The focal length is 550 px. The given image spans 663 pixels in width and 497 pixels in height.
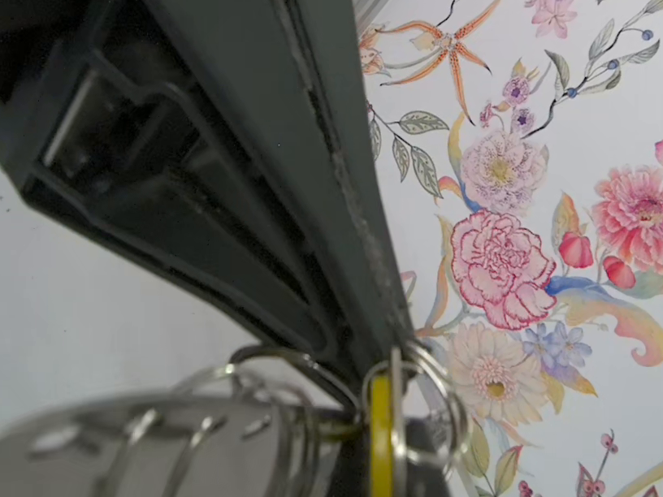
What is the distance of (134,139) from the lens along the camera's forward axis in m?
0.102

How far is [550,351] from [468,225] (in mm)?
181

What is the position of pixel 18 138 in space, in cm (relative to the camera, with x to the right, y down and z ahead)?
(-5.3, -1.8, 9.7)

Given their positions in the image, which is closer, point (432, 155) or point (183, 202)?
point (183, 202)

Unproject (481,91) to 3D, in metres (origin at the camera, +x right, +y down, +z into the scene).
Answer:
(0.213, -0.210, 0.732)

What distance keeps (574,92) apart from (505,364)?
0.334 metres

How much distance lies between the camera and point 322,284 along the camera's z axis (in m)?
0.102

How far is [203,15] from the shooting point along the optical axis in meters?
0.074

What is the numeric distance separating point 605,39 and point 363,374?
2.164ft

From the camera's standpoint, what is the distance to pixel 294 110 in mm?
89

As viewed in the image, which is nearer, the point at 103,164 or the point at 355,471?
the point at 355,471

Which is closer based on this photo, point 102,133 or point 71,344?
point 102,133

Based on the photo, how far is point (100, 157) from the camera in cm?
10.6

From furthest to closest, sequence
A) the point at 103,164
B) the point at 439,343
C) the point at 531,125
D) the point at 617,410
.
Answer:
1. the point at 439,343
2. the point at 531,125
3. the point at 617,410
4. the point at 103,164

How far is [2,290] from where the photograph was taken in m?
0.475

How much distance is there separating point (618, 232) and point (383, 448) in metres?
0.618

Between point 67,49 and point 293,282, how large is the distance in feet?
0.181

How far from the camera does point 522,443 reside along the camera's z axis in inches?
27.49

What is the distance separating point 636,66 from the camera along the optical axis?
0.588m

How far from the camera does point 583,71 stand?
0.630 meters

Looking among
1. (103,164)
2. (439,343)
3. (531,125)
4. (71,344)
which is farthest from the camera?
(439,343)

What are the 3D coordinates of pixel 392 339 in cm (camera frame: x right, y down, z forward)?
(1.1, 1.4, 10.2)

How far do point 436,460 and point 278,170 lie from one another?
1.95 inches
